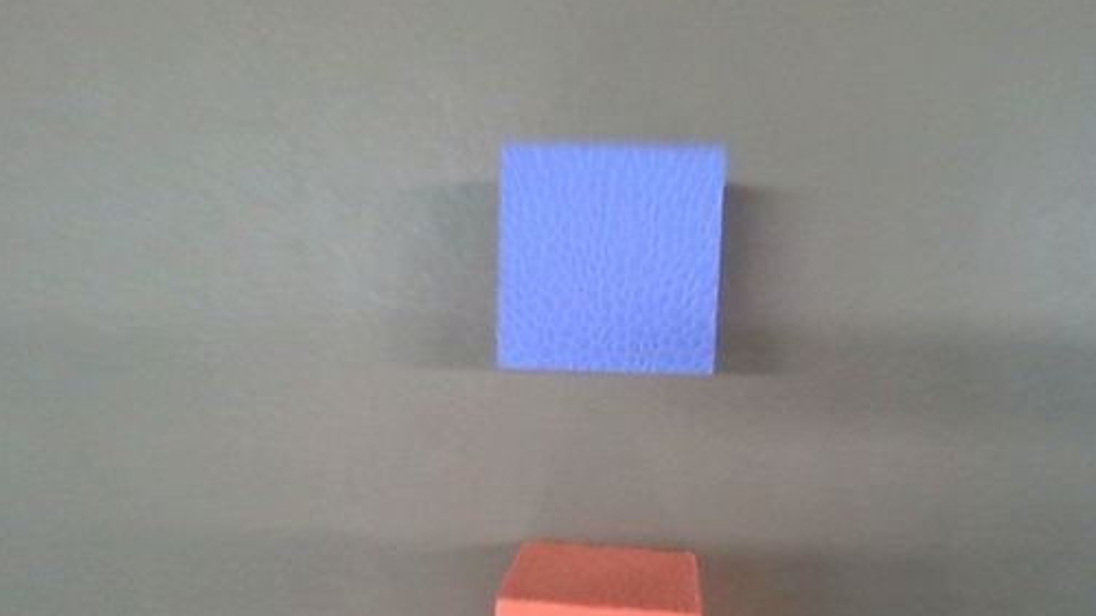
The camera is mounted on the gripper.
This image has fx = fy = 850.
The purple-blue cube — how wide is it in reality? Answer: 6.2 centimeters wide.
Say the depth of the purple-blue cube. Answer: It's 23.2 centimeters away.
